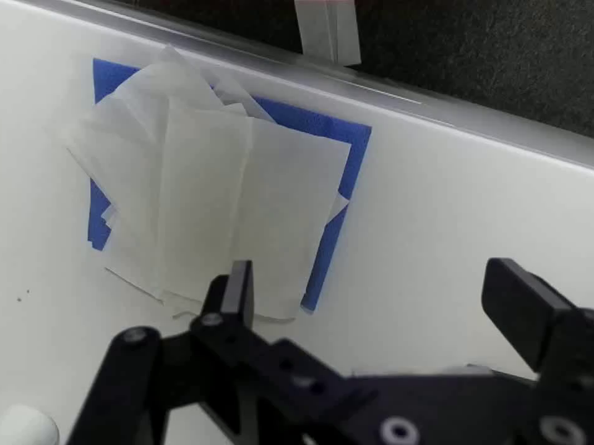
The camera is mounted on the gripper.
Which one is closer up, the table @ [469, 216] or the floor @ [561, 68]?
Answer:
table
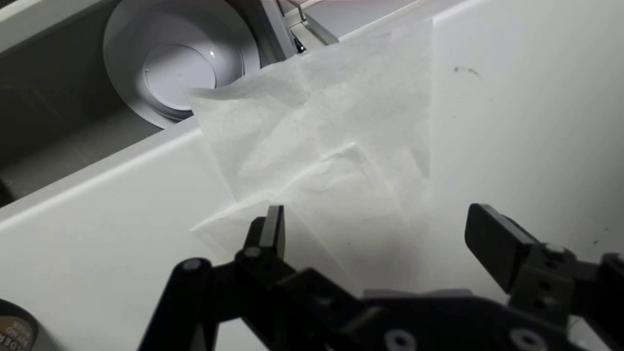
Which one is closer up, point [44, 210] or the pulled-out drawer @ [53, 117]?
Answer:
point [44, 210]
